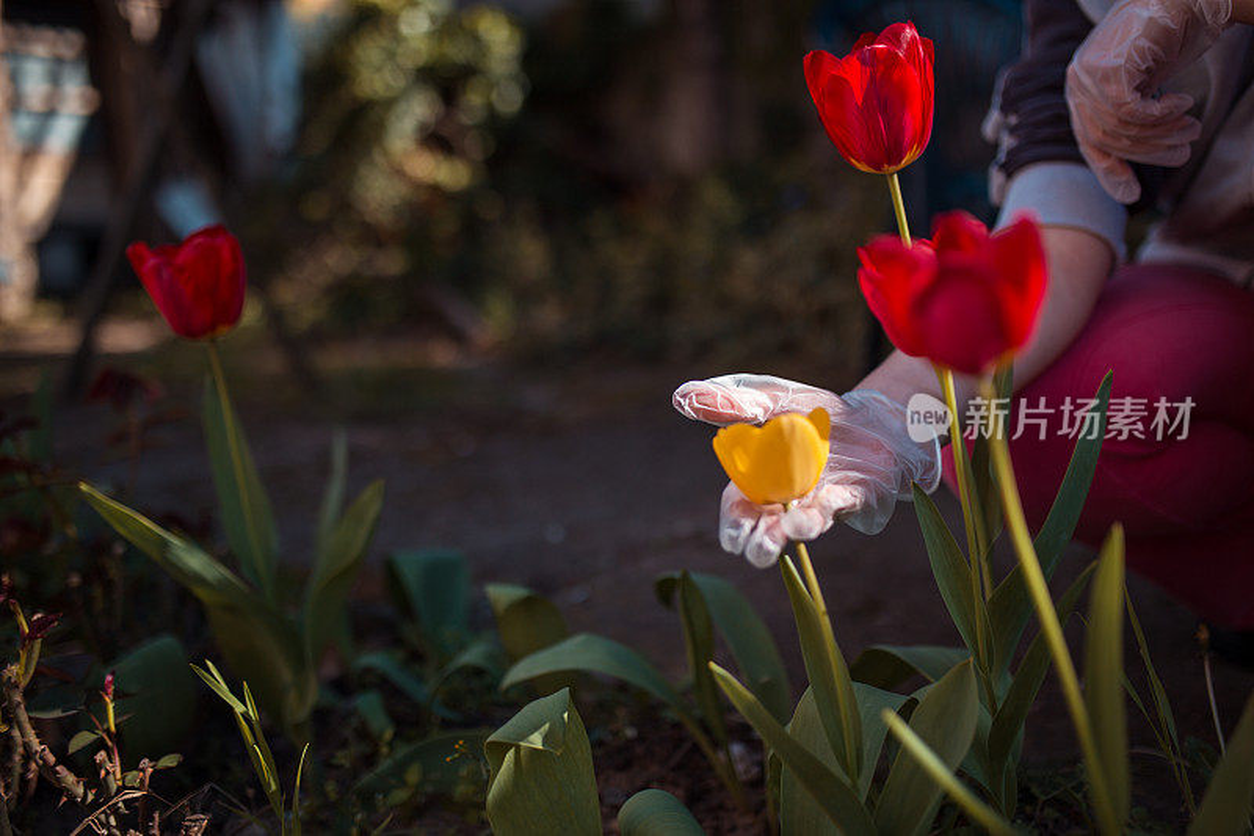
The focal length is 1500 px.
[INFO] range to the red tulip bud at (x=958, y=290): 23.7 inches
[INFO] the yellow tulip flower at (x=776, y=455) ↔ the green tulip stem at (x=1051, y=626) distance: 5.8 inches
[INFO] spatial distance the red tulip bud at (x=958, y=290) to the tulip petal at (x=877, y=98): 7.9 inches
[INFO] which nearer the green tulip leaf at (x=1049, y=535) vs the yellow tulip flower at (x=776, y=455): the yellow tulip flower
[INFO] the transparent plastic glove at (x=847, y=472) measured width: 4.0 inches
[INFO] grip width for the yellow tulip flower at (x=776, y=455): 2.0 inches
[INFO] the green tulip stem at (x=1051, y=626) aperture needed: 0.3 inches
